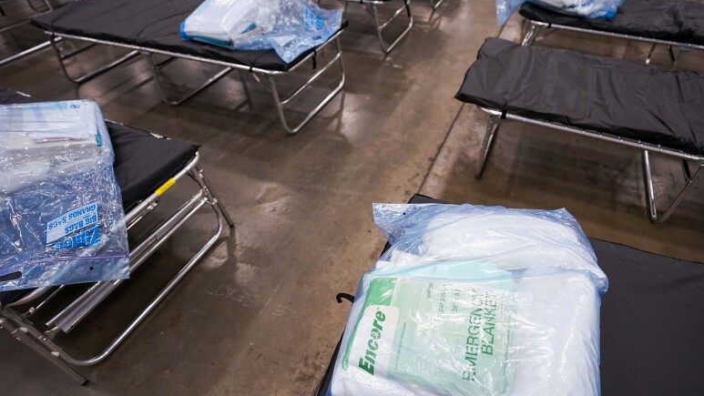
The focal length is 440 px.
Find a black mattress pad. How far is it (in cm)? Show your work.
Location: (150, 29)
Endpoints: (35, 18), (306, 56)
Size in pixels = √((306 − 35)² + (56 − 18)²) = 274 px
Real size ≈ 156.9 cm
Depth = focal length × real size / size in pixels = 440 × 156.9 / 274 = 252.0 cm
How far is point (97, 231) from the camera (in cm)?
147.2
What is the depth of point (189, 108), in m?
2.75
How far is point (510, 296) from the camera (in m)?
1.10
